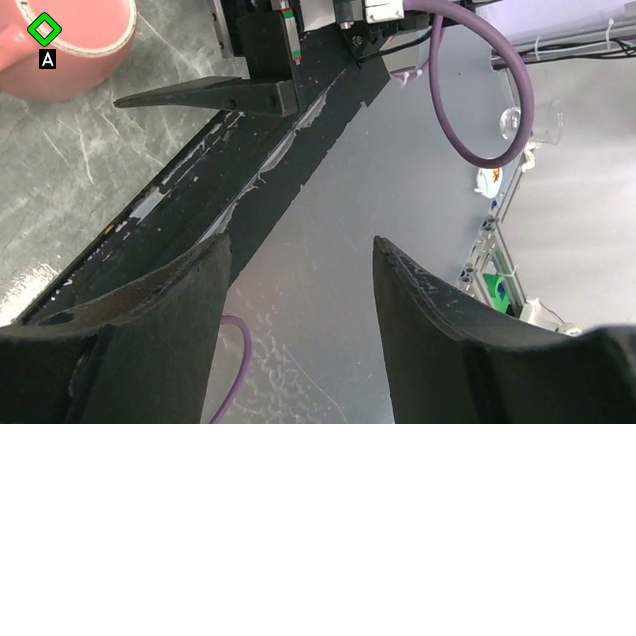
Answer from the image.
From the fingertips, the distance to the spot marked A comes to 7 in.
